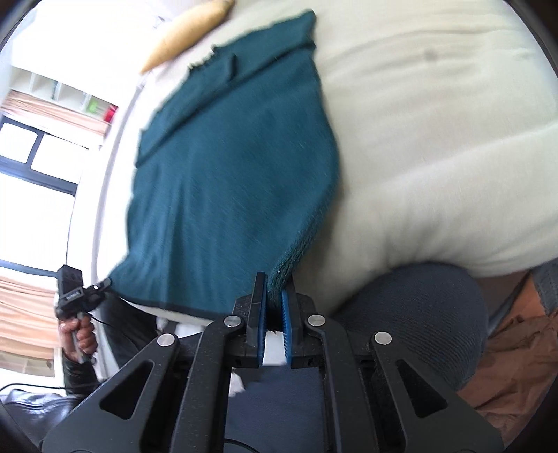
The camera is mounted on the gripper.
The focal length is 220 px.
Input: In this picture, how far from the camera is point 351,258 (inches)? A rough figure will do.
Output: The camera is 6 inches from point 351,258.
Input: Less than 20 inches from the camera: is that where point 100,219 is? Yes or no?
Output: No.
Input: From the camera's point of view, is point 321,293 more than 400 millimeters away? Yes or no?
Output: No.
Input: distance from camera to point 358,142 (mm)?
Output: About 180 millimeters.
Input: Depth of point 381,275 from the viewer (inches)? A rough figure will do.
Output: Close to 6 inches.
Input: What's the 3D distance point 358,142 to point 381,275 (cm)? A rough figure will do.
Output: The distance is about 12 centimeters.
